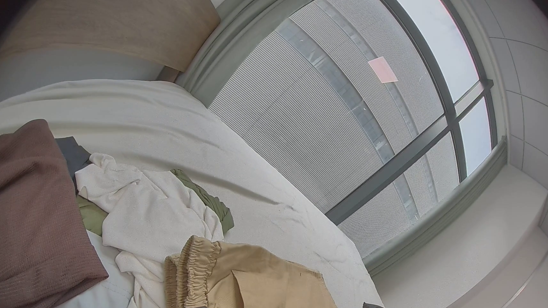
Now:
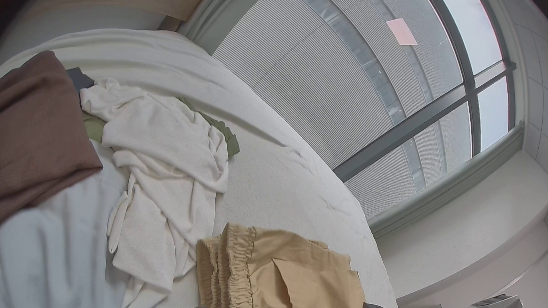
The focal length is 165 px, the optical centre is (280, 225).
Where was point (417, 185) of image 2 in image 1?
[410, 214]
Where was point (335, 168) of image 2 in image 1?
[328, 212]
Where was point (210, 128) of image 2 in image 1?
[205, 210]
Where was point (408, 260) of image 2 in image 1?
[409, 293]
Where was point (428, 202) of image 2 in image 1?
[422, 232]
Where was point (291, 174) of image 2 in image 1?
[285, 234]
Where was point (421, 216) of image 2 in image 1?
[417, 247]
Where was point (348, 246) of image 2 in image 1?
[344, 297]
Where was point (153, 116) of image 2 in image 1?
[149, 209]
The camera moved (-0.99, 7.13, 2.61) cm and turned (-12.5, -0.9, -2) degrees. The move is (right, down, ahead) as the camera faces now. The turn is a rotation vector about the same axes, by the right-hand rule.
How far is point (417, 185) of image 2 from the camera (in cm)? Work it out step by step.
In image 1: (410, 214)
Lens distortion: too large to triangulate
Depth ≈ 141.6 cm
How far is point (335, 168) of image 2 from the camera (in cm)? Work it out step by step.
In image 1: (328, 212)
Lens distortion: small
Without the rotation = (328, 212) rotated by (12.5, 0.9, 2) degrees = (334, 176)
Parallax in y = 176 - 168 = 8 px, too small to triangulate
Depth ≈ 143.8 cm
